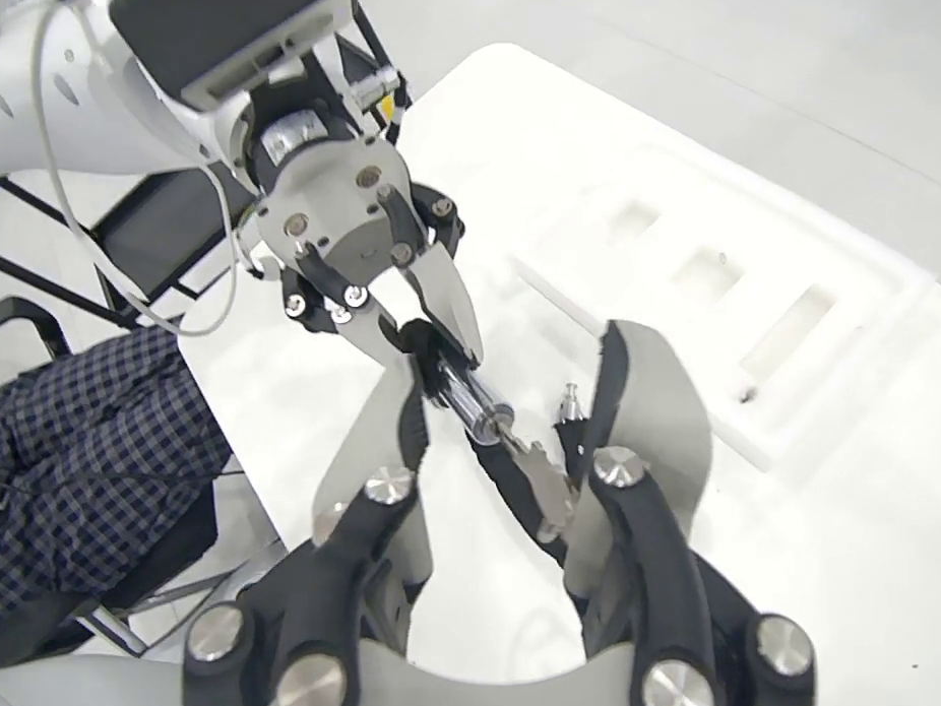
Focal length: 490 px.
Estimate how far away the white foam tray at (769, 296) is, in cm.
44.6
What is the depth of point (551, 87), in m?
0.571
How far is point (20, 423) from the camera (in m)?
0.655
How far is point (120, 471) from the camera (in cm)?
62.3
